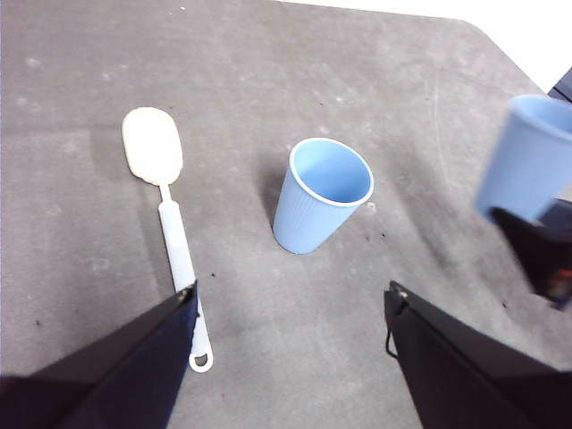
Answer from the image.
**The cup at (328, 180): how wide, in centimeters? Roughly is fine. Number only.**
8

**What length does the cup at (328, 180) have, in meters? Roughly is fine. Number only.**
0.12

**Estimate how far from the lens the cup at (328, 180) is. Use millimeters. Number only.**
441

